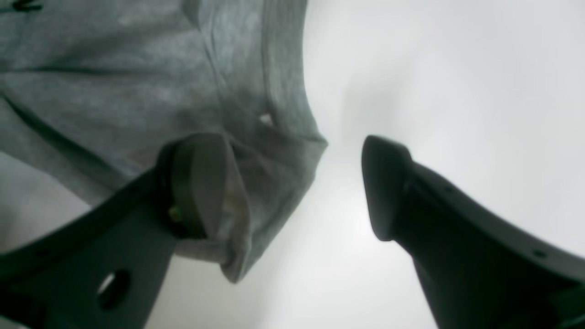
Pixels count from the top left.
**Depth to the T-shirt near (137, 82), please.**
I'd say 12.8 cm.

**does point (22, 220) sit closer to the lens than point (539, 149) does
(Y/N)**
Y.

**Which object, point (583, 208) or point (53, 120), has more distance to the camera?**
The farther one is point (583, 208).

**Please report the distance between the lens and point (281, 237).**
The depth is 18.7 cm.

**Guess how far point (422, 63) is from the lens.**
About 19.2 cm from the camera.

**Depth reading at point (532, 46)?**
Looks like 20.5 cm.

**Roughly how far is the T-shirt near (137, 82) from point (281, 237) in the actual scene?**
It's about 13.3 cm.

